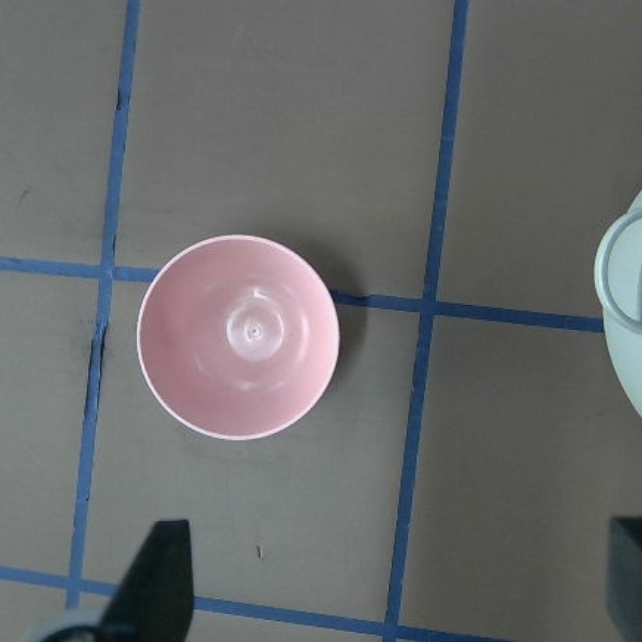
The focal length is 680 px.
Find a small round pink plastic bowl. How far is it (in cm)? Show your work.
Position in the image: (239, 324)
Endpoints: (237, 236), (237, 439)
Span in pixels = 439 − 236 = 203 px
Physical span ≈ 13.4 cm
Distance = focal length × physical span / span in pixels = 680 × 13.4 / 203 = 44.9 cm
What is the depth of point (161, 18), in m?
0.504
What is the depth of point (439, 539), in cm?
49.2
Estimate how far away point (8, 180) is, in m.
0.515
